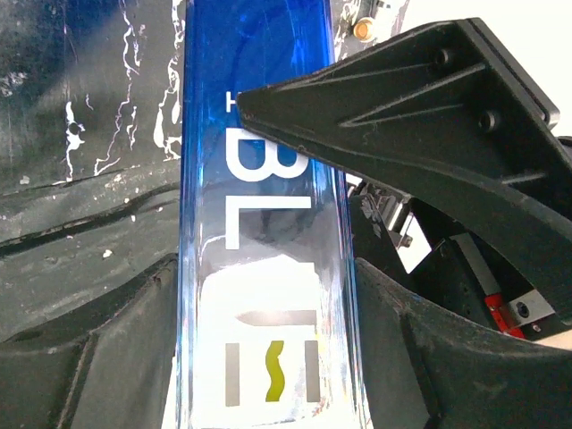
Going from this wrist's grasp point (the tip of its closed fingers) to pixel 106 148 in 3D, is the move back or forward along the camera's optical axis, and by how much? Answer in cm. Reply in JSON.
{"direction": "forward", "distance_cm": 8.2}

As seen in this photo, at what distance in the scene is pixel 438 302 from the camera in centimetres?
18.0

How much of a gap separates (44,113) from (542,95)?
21.3 centimetres

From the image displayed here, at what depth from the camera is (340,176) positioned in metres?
0.13

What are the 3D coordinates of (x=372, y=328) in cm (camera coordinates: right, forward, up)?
(2.6, 11.6, -3.4)

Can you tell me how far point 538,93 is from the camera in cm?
11.9

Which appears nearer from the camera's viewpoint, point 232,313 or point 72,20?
point 232,313

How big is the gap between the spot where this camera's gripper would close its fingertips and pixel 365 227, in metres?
0.08

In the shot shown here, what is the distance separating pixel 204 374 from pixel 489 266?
0.12 metres

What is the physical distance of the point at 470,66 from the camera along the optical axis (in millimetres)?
123

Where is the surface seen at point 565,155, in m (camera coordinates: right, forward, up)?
(0.075, 0.105, 0.016)

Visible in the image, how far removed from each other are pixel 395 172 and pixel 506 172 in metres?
0.03

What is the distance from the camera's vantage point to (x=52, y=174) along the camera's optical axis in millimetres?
206

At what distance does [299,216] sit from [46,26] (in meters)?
0.16

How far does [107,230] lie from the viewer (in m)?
0.26

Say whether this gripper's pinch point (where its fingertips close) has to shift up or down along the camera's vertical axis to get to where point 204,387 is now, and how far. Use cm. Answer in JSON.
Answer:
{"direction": "down", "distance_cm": 2.9}

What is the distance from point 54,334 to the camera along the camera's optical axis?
0.07 m

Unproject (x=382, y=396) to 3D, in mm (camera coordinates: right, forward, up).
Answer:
(27, 107, -50)

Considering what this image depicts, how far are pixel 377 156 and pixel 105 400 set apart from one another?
94mm

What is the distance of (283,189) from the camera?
12.6 centimetres

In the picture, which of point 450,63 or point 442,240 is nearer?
point 450,63

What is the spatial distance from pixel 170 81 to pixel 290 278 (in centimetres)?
19.1

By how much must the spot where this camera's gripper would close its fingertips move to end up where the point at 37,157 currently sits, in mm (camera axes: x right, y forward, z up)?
(-122, 46, 49)

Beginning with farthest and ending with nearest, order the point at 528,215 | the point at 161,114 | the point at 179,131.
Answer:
the point at 179,131 → the point at 161,114 → the point at 528,215

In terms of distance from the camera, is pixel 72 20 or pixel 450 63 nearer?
pixel 450 63

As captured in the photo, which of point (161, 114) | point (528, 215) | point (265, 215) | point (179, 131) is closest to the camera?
point (528, 215)

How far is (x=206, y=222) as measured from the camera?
0.12 meters
